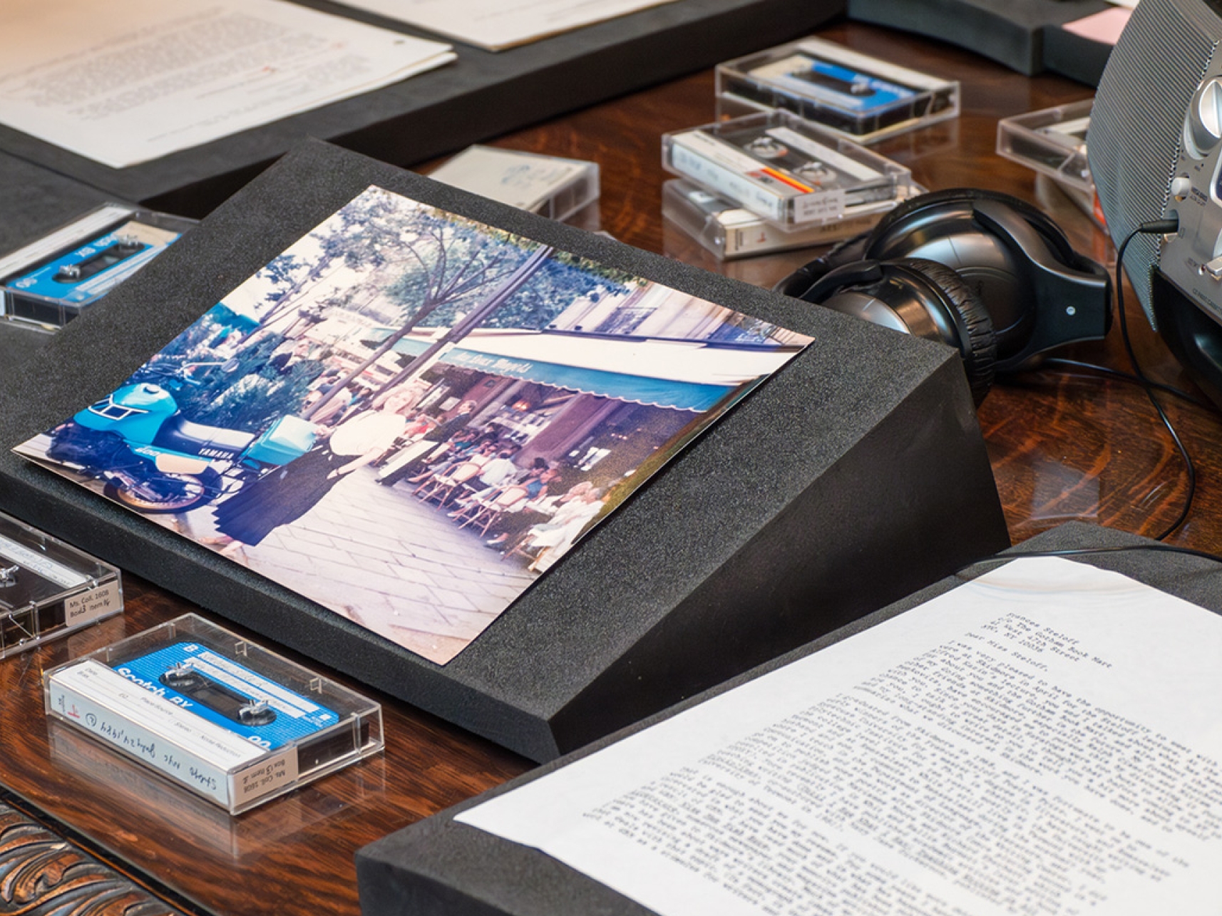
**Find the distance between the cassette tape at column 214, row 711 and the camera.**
834 mm or so.

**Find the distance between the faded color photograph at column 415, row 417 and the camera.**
921 mm or so.

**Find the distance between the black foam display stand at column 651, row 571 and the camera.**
844 mm or so.

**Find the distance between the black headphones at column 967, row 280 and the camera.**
1055 mm or so.

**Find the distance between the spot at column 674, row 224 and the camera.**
1270 mm or so.

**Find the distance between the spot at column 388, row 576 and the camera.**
869 mm or so.

